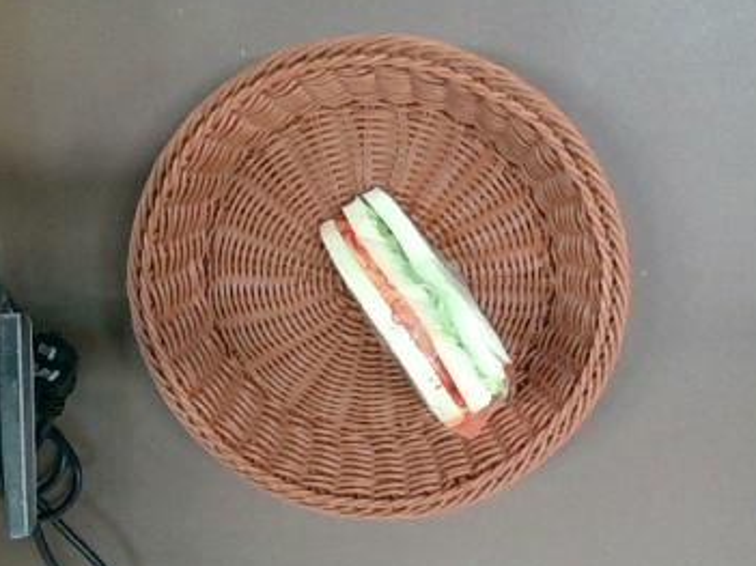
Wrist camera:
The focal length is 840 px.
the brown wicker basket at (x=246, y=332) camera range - 21.5 in
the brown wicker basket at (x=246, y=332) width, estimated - 11.3 in
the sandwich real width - 2.1 in
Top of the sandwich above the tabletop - 5.0 in
